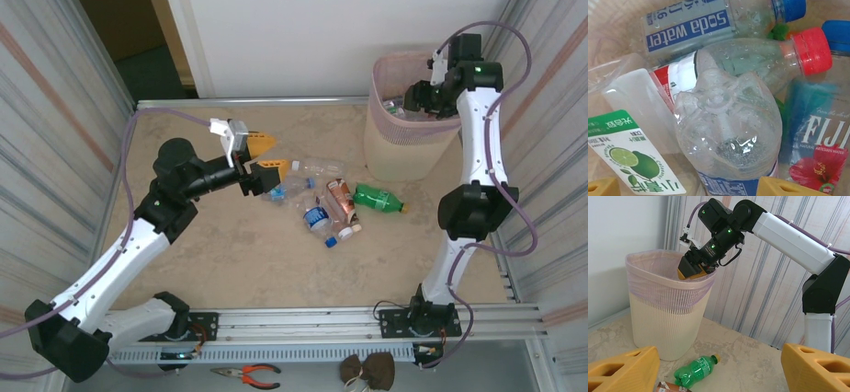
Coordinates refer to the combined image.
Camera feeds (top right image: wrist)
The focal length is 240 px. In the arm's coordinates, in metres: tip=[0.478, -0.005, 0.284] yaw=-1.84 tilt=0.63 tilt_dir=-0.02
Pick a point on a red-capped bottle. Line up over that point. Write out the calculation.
Red-capped bottle: pixel (767, 57)
Where the gripper would land: (704, 169)
Error right in the image: about 0.043 m
Error up in the image: about 0.076 m
Image right, in the arm's axes = (cos(yaw), sin(yaw)) = (cos(-1.84), sin(-1.84)) = (-0.266, -0.964)
Image up, in the arm's axes = (-sin(yaw), cos(yaw)) = (0.964, -0.266)
Move = error right * image right + error up * image up = 0.043 * (-0.266, -0.964) + 0.076 * (0.964, -0.266) = (0.062, -0.062) m
Goal = tip + move = (0.478, -0.005) + (0.062, -0.062) = (0.540, -0.067) m
Length of the move = sqrt(0.062^2 + (-0.062)^2) = 0.088 m
Already lined up (within 0.02 m)? 0.088 >= 0.02, so no
